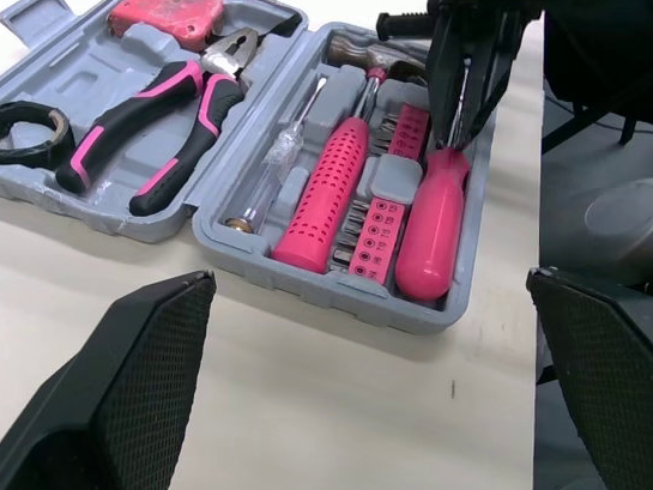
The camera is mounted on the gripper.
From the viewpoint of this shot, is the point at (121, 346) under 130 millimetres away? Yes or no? Yes
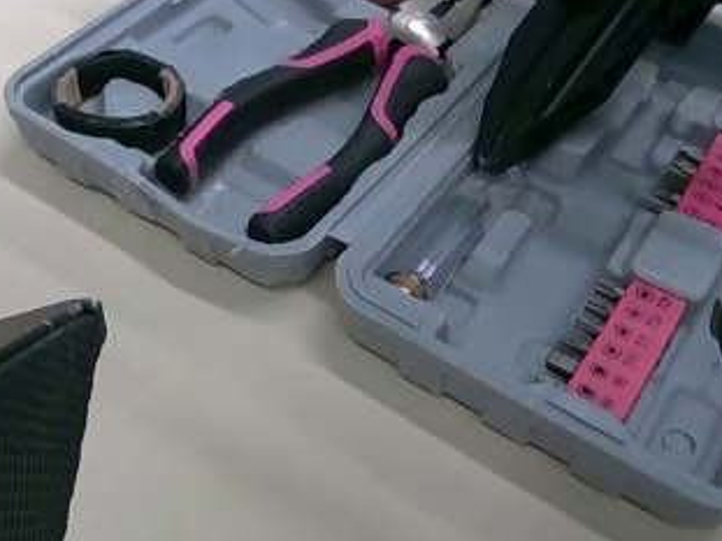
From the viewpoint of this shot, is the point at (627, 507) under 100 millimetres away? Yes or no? No
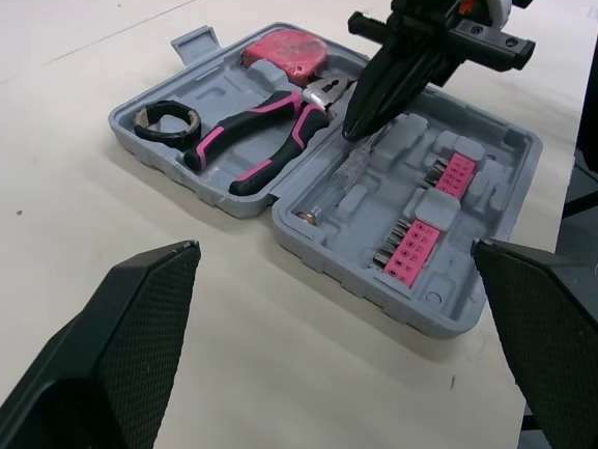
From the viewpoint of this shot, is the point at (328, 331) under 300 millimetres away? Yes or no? Yes
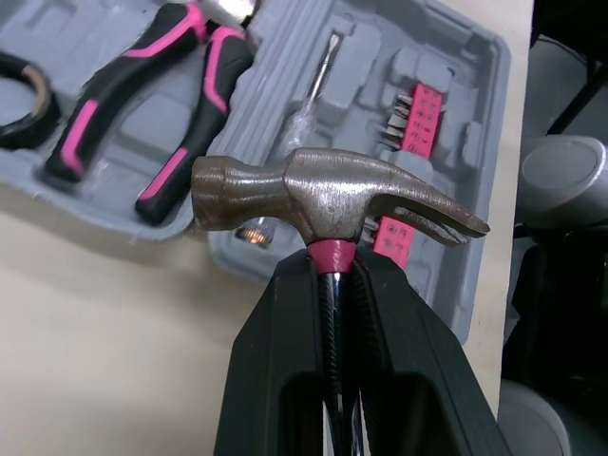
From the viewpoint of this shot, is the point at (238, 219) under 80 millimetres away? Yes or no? No
